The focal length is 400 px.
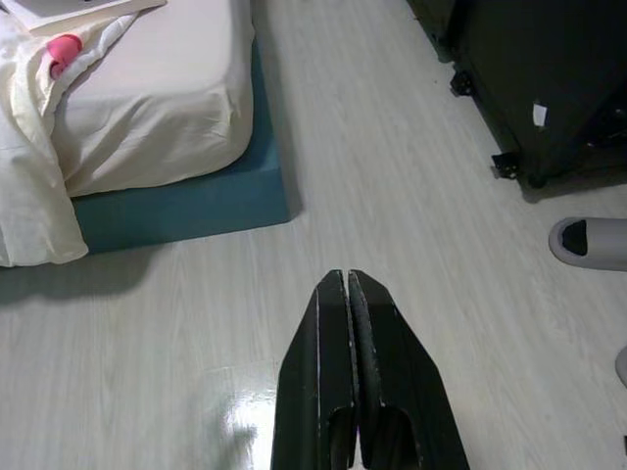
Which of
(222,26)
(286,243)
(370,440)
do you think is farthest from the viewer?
(286,243)

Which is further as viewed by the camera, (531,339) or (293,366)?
(531,339)

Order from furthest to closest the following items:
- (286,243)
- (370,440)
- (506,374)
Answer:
(286,243), (506,374), (370,440)

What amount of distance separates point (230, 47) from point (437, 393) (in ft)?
2.024

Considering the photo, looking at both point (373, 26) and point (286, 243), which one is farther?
point (373, 26)

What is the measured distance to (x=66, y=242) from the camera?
0.607 m

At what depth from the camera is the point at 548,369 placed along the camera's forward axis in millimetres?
712

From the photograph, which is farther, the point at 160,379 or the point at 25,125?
the point at 160,379

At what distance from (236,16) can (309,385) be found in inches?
26.86

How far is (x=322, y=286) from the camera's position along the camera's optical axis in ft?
0.317

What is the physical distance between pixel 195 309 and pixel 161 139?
0.350 metres

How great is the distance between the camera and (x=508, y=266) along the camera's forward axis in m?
0.810

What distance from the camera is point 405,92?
1053 millimetres

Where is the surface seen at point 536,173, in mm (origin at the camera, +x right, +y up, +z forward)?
(451, 117, 813)

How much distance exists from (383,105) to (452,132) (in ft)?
0.612

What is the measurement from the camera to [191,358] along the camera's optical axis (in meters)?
0.738

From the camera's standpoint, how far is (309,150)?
969 millimetres

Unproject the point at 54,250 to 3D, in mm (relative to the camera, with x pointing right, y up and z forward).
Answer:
(-389, -28, 605)

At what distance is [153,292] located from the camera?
806 mm

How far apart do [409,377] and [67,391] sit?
0.835m

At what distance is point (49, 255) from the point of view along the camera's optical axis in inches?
24.00

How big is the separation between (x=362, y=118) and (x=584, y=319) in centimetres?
64.3

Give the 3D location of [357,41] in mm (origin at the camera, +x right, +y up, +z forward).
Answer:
(126, 548, 1160)
